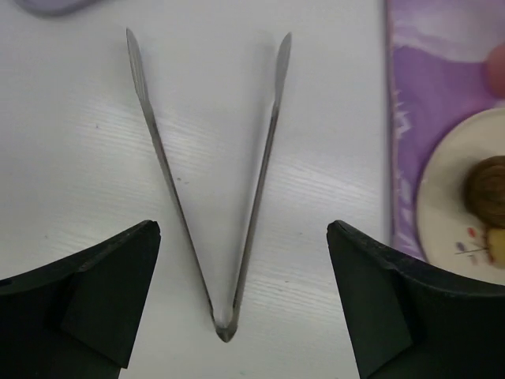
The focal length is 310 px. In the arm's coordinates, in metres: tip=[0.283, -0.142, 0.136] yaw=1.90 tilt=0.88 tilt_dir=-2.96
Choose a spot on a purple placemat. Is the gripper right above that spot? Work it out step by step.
Purple placemat: pixel (443, 41)
Spot straight below the gripper: (223, 207)
Offset right in the picture ≈ 0.223 m
Offset up in the picture ≈ 0.165 m
Picture right, in the arm's axes = (cos(yaw), sin(yaw)) = (cos(1.90), sin(1.90)) = (-0.323, 0.946)
Picture up, in the arm's axes = (-sin(yaw), cos(yaw)) = (-0.946, -0.323)
Move = offset right × picture right + offset up × picture up = 0.223 × (-0.323, 0.946) + 0.165 × (-0.946, -0.323) = (-0.228, 0.158) m
Goal = tip + move = (0.283, -0.142) + (-0.228, 0.158) = (0.055, 0.016) m
Length of the move = √((-0.228)² + 0.158²) = 0.277 m
Lined up (within 0.02 m)? 0.277 ≥ 0.02, so no
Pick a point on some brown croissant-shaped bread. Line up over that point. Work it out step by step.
Brown croissant-shaped bread: pixel (484, 181)
Spot straight below the gripper: (223, 207)
Offset right in the picture ≈ 0.237 m
Offset up in the picture ≈ 0.022 m
Picture right, in the arm's axes = (cos(yaw), sin(yaw)) = (cos(1.90), sin(1.90)) = (-0.323, 0.946)
Picture up, in the arm's axes = (-sin(yaw), cos(yaw)) = (-0.946, -0.323)
Move = offset right × picture right + offset up × picture up = 0.237 × (-0.323, 0.946) + 0.022 × (-0.946, -0.323) = (-0.097, 0.217) m
Goal = tip + move = (0.283, -0.142) + (-0.097, 0.217) = (0.186, 0.075) m
Length of the move = √((-0.097)² + 0.217²) = 0.238 m
Already lined up (within 0.02 m)? 0.238 ≥ 0.02, so no
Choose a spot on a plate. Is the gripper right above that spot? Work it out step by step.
Plate: pixel (453, 236)
Spot straight below the gripper: (223, 207)
Offset right in the picture ≈ 0.240 m
Offset up in the picture ≈ -0.034 m
Picture right, in the arm's axes = (cos(yaw), sin(yaw)) = (cos(1.90), sin(1.90)) = (-0.323, 0.946)
Picture up, in the arm's axes = (-sin(yaw), cos(yaw)) = (-0.946, -0.323)
Move = offset right × picture right + offset up × picture up = 0.240 × (-0.323, 0.946) + (-0.034) × (-0.946, -0.323) = (-0.045, 0.238) m
Goal = tip + move = (0.283, -0.142) + (-0.045, 0.238) = (0.238, 0.096) m
Length of the move = √((-0.045)² + 0.238²) = 0.242 m
Lined up (within 0.02 m)? 0.242 ≥ 0.02, so no
